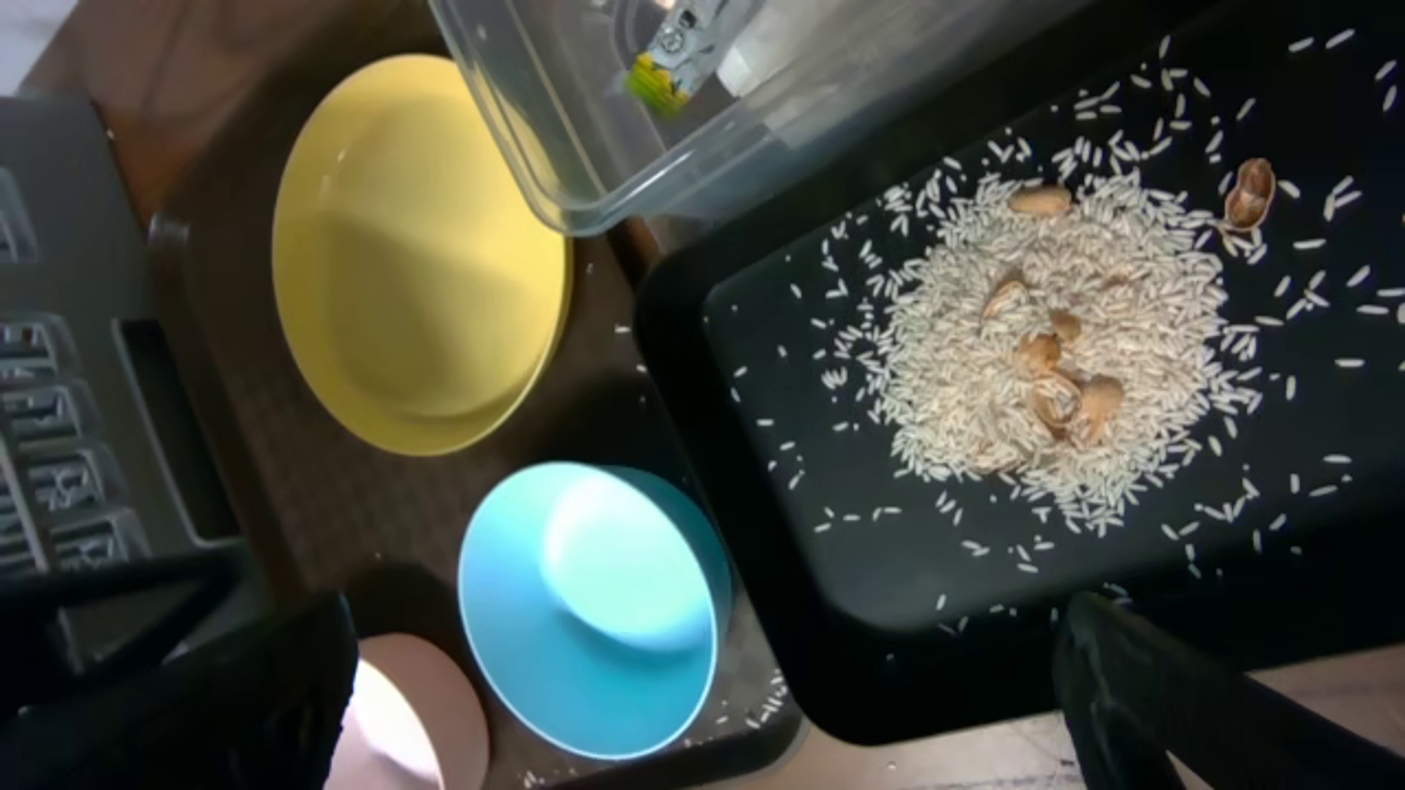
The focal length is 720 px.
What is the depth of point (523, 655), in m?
0.313
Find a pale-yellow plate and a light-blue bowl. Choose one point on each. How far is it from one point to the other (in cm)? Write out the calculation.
Pale-yellow plate: at (422, 266), depth ≈ 34.9 cm
Light-blue bowl: at (593, 560), depth ≈ 32.6 cm
Offset across the image ≈ 16.4 cm
Depth offset = 34.9 − 32.6 = 2.3 cm
Total distance = √(offset across the image² + depth offset²) = √(16.4² + 2.3²) = 16.6 cm
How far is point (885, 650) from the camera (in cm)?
27.5
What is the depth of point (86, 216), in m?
0.433
